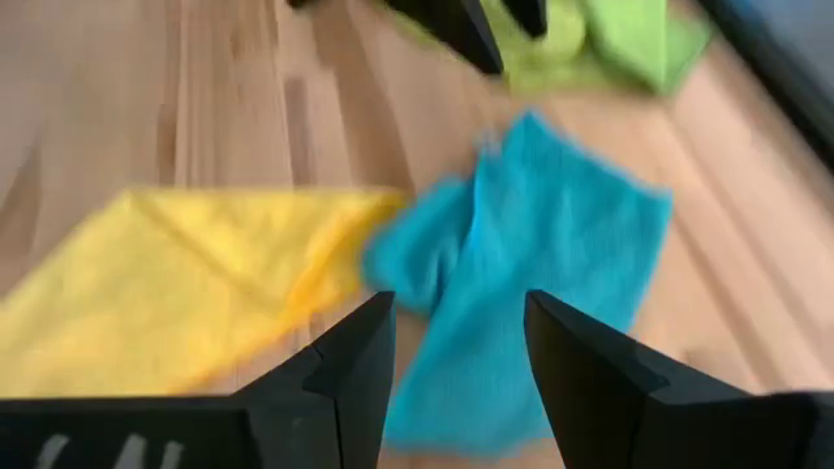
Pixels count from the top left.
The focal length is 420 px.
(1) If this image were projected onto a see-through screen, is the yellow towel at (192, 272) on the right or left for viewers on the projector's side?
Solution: left
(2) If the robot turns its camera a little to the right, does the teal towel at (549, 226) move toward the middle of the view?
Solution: yes
